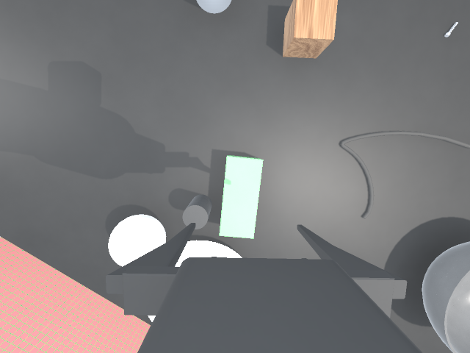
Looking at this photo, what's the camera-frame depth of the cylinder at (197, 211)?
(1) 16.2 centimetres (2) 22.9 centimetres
(2) 22.9 centimetres

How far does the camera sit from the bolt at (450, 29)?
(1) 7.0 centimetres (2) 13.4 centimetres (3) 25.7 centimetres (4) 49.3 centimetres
(3) 25.7 centimetres

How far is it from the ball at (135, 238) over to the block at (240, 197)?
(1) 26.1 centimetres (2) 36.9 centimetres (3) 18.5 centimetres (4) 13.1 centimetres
(4) 13.1 centimetres

